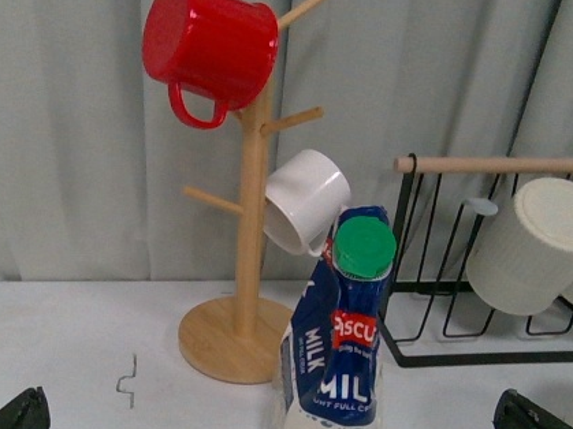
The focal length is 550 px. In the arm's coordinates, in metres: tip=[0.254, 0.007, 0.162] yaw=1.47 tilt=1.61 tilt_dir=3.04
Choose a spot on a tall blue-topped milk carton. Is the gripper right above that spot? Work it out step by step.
Tall blue-topped milk carton: pixel (334, 354)
Spot straight below the gripper: below the image
Gap right in the image ≈ 0.058 m
Gap up in the image ≈ 0.149 m
Image right, in the arm's axes = (cos(yaw), sin(yaw)) = (cos(1.47), sin(1.47)) = (0.101, 0.995)
Image up, in the arm's axes = (-sin(yaw), cos(yaw)) = (-0.995, 0.101)
Move = gap right × image right + gap up × image up = 0.058 × (0.101, 0.995) + 0.149 × (-0.995, 0.101) = (-0.142, 0.073) m
Target = tip + move = (0.254, 0.007) + (-0.142, 0.073) = (0.112, 0.080) m
Distance to move = √((-0.142)² + 0.073²) = 0.160 m
Lined up (within 0.02 m)? 0.160 ≥ 0.02, so no
